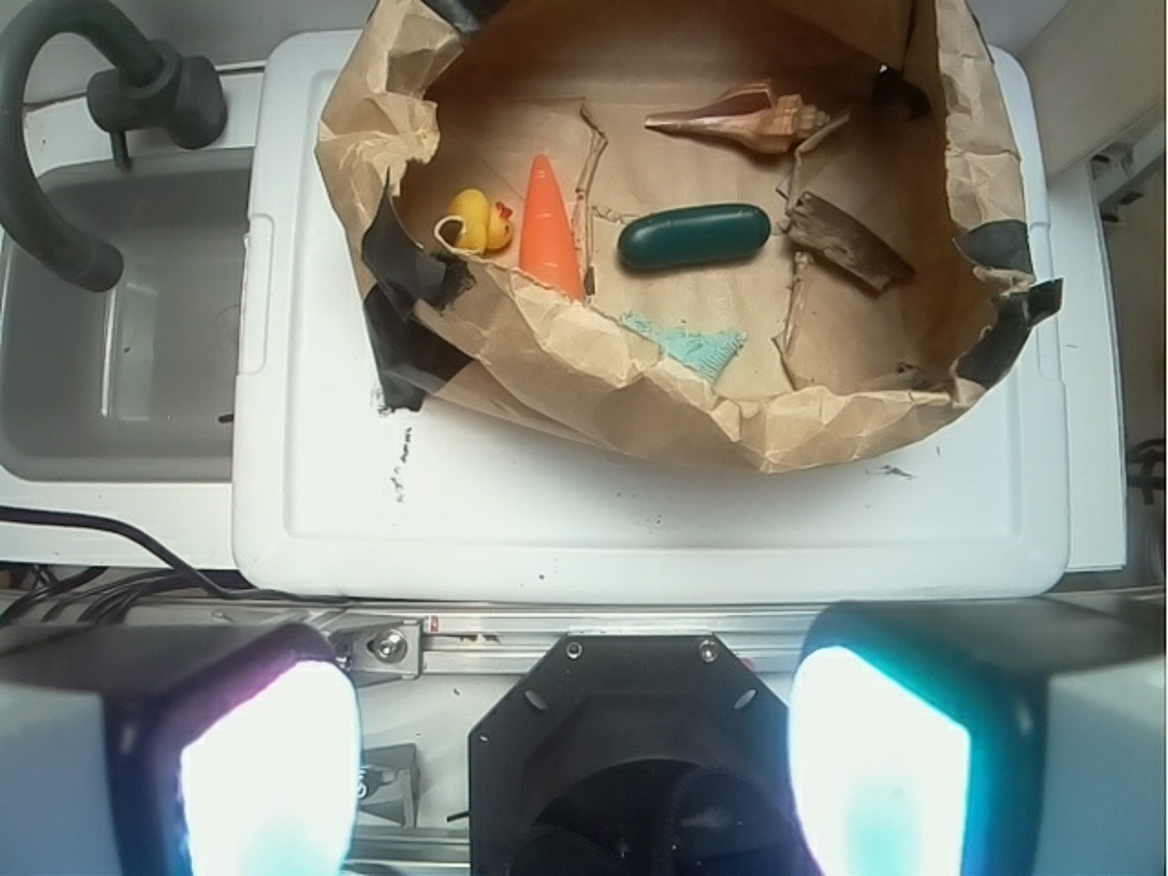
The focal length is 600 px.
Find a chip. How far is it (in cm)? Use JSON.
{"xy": [849, 241], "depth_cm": 28.0}
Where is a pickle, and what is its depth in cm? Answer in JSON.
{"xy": [694, 238], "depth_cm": 28.2}
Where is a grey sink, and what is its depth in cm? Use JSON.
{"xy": [112, 347], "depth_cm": 31.1}
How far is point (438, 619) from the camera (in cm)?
28.9
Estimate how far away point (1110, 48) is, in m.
0.23
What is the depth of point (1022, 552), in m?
0.29
